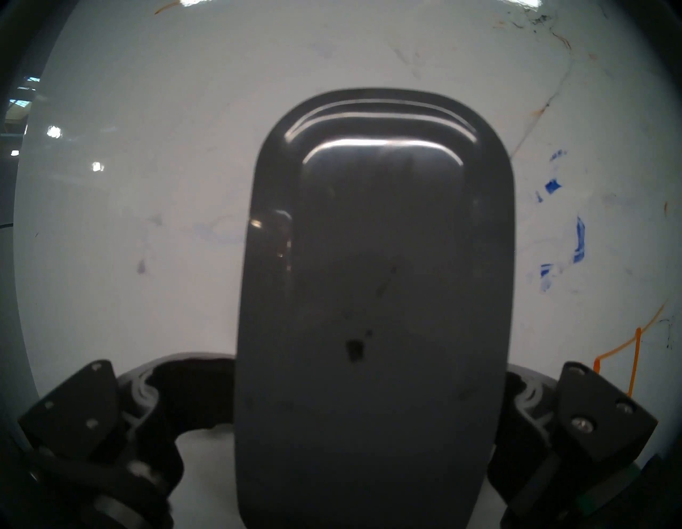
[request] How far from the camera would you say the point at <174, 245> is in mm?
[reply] 140 millimeters
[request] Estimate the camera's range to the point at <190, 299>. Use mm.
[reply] 137 millimeters
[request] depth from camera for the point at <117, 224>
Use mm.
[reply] 144 millimeters
